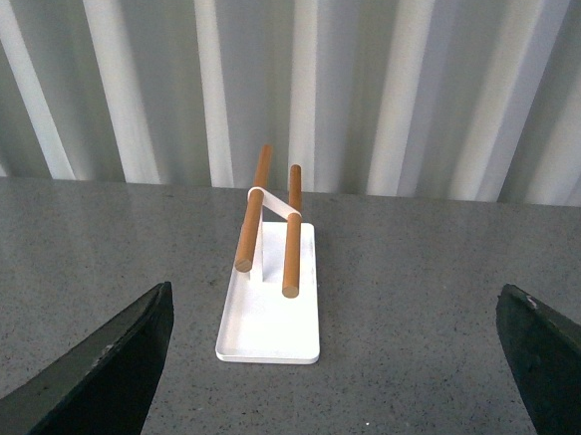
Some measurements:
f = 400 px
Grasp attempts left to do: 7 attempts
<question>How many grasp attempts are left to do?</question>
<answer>There are 7 attempts left to do.</answer>
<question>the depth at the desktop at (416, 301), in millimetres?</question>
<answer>485 mm</answer>
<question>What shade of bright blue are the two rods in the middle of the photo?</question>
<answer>The two rods aren't blue; they are brown.</answer>
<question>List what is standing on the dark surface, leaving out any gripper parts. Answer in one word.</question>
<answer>Stand</answer>
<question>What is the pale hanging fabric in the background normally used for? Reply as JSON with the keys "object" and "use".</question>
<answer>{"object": "curtain", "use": "covering a window or screening off a space"}</answer>
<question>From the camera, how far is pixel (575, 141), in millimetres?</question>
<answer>637 mm</answer>
